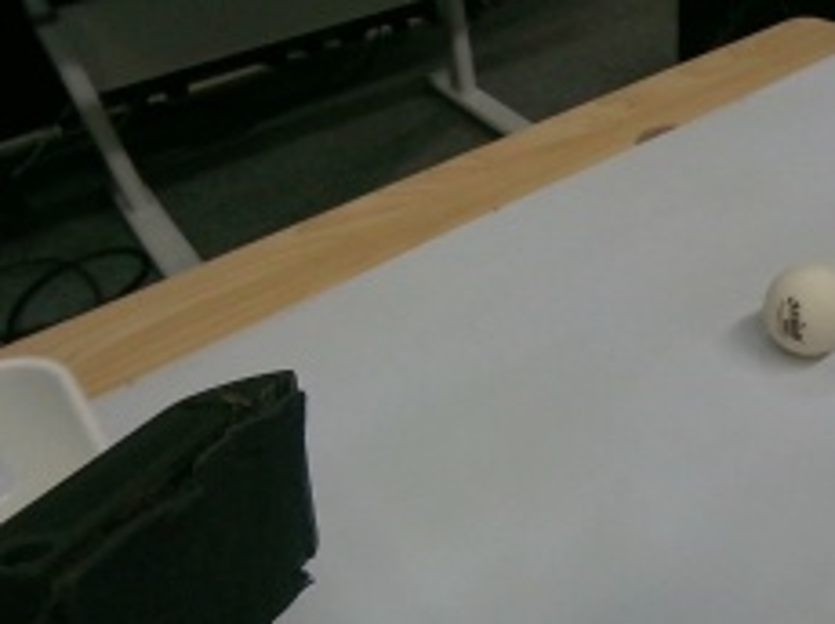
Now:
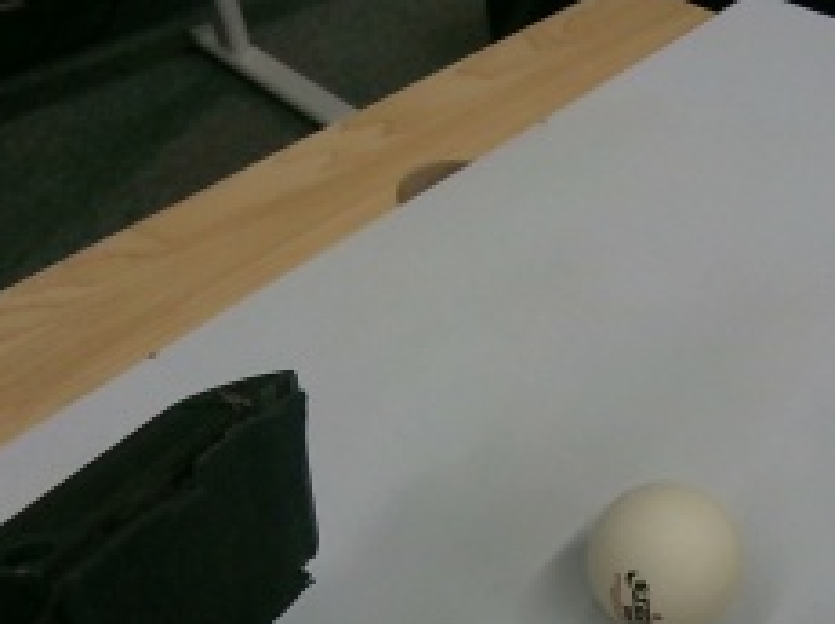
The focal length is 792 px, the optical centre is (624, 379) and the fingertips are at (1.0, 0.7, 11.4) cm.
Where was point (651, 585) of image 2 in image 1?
[802, 304]
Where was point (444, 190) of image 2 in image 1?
[669, 138]
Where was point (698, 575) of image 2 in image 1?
[830, 302]
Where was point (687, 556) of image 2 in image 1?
[825, 291]
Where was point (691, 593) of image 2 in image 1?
[825, 312]
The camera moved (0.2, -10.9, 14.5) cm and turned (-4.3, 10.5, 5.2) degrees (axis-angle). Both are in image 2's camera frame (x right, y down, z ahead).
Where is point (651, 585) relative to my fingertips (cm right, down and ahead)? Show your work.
Match in image 1: (802, 304)
Lens distortion: small
Without the rotation = (802, 304) rotated by (4.3, -10.5, -5.2) degrees = (645, 237)
Shift in y = 237 − 585 = -348 px
Pixels from centre = 237 − 379 = -142 px
Depth = (focal length × move down − pixels from centre × move ahead) ÷ shift = (792 × (-10.9) − (-142) × 14.5) ÷ (-348) = (-8632.8 − (-2059)) ÷ (-348) = -6573.8 ÷ (-348) = 18.9 cm
Right of the camera = (x − centre x) × depth ÷ focal length = (651 − 624) × 18.9 ÷ 792 = 0.6 cm
Down from the camera = (y − centre y) × depth ÷ focal length = (585 − 379) × 18.9 ÷ 792 = 4.9 cm
Offset = (right, down, depth) − fingertips = (0.6, 4.9, 18.9) − (1.0, 0.7, 11.4) = (-0.4, 4.2, 7.5) cm
Is that point where the fingertips would close? no
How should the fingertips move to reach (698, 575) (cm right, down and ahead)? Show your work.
Match in image 1: (830, 302)
Lens distortion: small
Without the rotation = (830, 302) rotated by (4.3, -10.5, -5.2) degrees = (672, 233)
Shift in y = 233 − 575 = -342 px
Pixels from centre = 233 − 379 = -146 px
Depth = (focal length × move down − pixels from centre × move ahead) ÷ shift = (792 × (-10.9) − (-146) × 14.5) ÷ (-342) = (-8632.8 − (-2117)) ÷ (-342) = -6515.8 ÷ (-342) = 19.1 cm
Right of the camera = (x − centre x) × depth ÷ focal length = (698 − 624) × 19.1 ÷ 792 = 1.8 cm
Down from the camera = (y − centre y) × depth ÷ focal length = (575 − 379) × 19.1 ÷ 792 = 4.7 cm
Offset = (right, down, depth) − fingertips = (1.8, 4.7, 19.1) − (1.0, 0.7, 11.4) = (0.8, 4.0, 7.7) cm
Is that point where the fingertips would close? no
